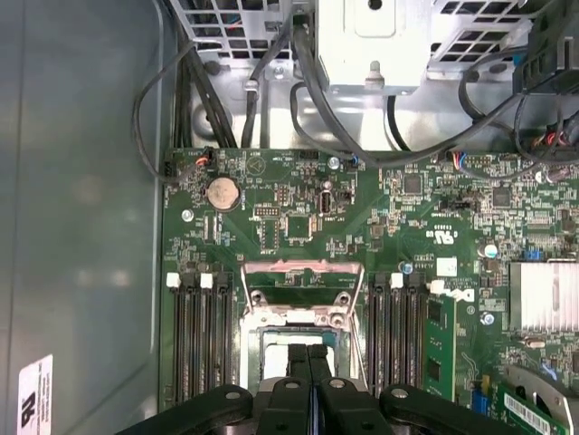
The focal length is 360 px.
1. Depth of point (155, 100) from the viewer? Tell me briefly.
Point (155, 100) has a depth from the camera of 22.0 cm.
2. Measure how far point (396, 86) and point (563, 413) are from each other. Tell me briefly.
Going straight from point (396, 86) to point (563, 413) covers 16.7 cm.
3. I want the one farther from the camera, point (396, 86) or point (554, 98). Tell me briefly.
Comparing point (396, 86) with point (554, 98), the object at greater depth is point (554, 98).
